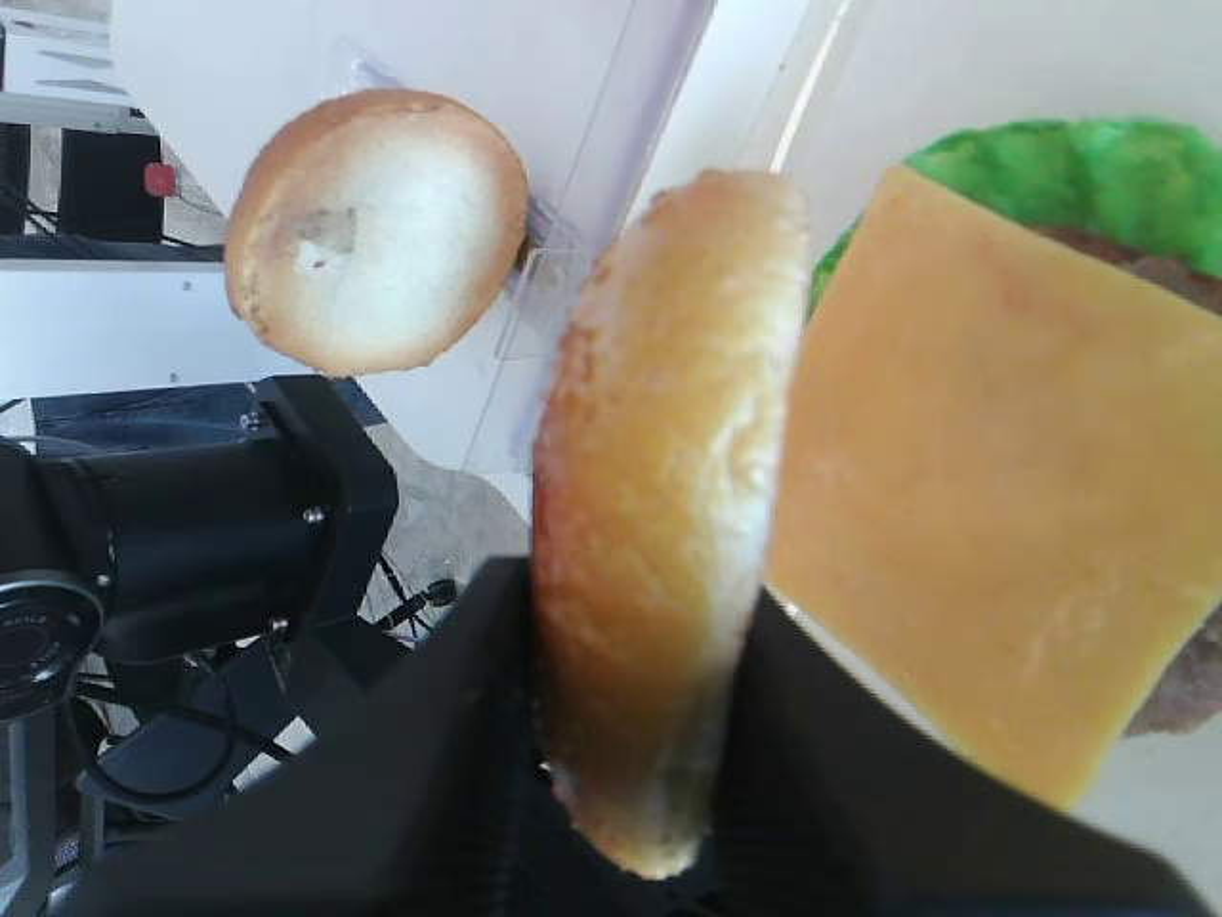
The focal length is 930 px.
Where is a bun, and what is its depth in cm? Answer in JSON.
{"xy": [663, 421], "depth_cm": 8.9}
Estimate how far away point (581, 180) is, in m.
0.271
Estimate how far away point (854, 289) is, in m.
0.184
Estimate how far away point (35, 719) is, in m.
0.446
